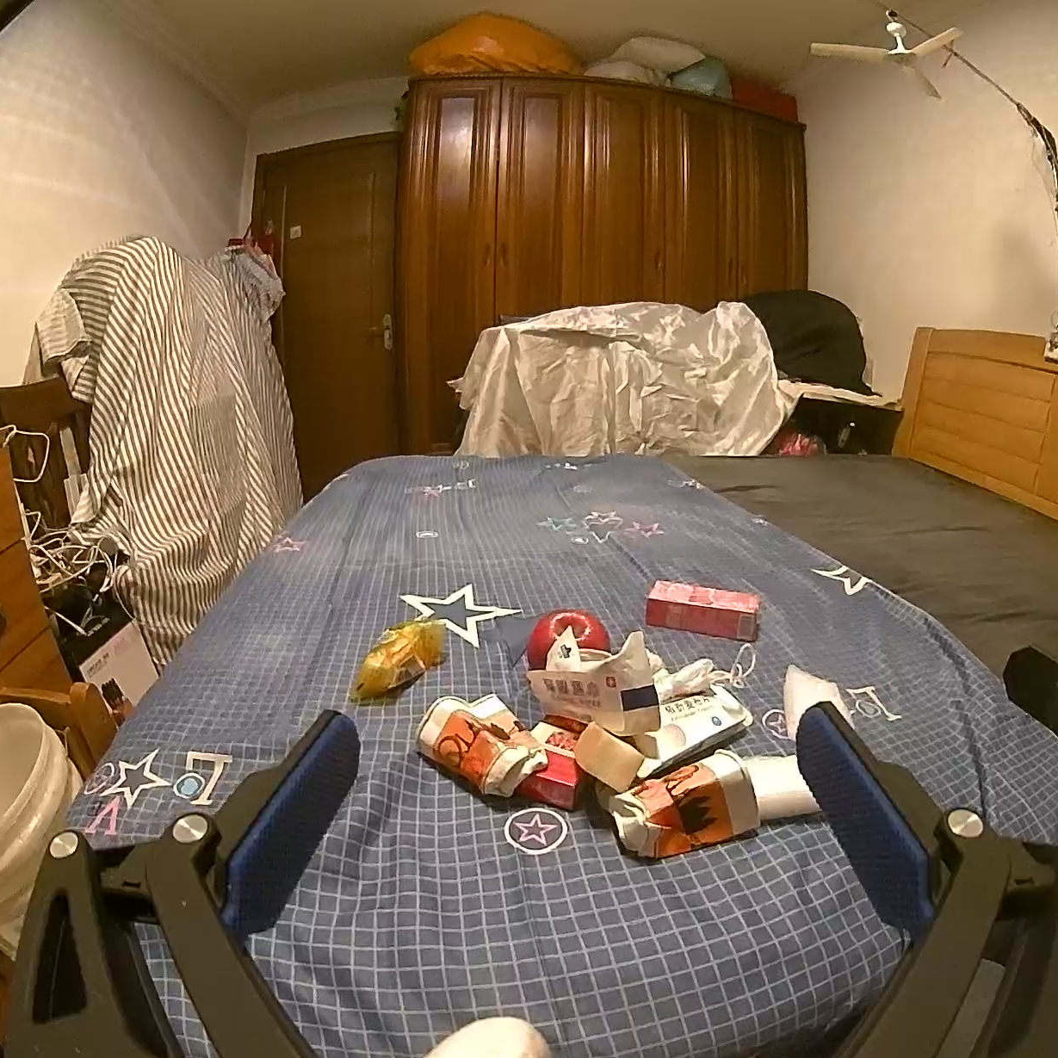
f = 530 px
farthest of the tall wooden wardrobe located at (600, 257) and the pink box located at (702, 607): tall wooden wardrobe
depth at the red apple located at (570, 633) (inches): 17.2
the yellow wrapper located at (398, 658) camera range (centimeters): 44.7
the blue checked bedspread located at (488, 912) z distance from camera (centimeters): 24.6
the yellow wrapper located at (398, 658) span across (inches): 2.0
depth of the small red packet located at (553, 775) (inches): 13.1
